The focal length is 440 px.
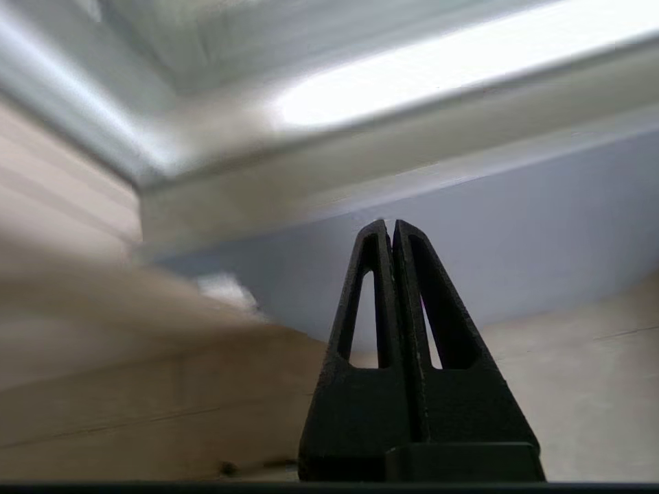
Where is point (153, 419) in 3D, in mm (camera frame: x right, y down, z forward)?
(-430, 423, 1110)

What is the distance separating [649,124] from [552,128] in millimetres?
65

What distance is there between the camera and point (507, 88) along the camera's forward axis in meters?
0.328

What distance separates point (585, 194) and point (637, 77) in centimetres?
10.9

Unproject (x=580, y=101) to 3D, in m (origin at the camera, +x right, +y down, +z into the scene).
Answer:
(0.180, -0.104, 0.309)

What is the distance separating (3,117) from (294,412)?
83.9 cm

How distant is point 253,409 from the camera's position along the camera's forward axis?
1043 millimetres

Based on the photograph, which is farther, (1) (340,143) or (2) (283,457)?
(2) (283,457)

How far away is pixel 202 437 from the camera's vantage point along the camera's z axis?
1063 mm

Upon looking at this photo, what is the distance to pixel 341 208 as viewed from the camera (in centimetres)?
33.4

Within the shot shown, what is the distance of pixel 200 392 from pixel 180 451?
0.140 m

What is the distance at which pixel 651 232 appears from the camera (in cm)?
51.8

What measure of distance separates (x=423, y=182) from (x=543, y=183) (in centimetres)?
11.0

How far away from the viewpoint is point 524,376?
89.0 cm

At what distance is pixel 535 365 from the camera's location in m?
0.889

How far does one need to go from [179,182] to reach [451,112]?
0.223m

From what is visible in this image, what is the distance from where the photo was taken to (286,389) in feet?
3.381

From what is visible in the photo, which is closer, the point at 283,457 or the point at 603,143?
the point at 603,143

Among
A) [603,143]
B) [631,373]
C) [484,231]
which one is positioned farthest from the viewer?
[631,373]

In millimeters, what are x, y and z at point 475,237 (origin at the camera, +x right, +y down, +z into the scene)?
(146, -10, 437)

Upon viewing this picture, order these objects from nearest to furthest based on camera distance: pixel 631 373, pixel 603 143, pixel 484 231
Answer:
pixel 603 143 → pixel 484 231 → pixel 631 373

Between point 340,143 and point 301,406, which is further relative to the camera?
point 301,406

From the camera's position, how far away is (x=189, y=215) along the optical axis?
358 mm
